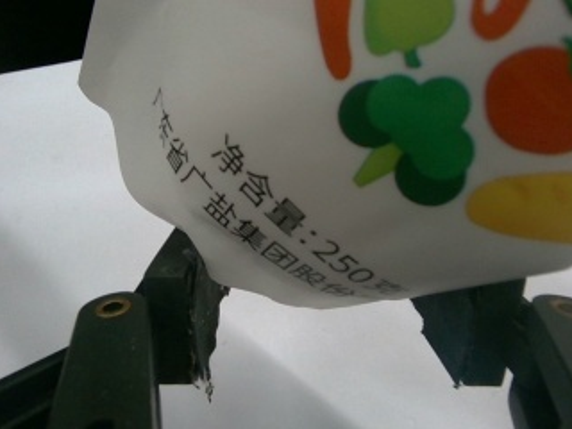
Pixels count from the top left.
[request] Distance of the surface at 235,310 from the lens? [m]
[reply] around 0.16 m
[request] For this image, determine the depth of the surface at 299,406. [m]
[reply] around 0.13 m
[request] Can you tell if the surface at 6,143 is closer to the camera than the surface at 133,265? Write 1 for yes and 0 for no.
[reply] 0
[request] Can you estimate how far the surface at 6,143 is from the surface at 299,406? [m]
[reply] around 0.24 m
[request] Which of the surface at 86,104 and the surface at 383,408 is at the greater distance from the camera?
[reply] the surface at 86,104
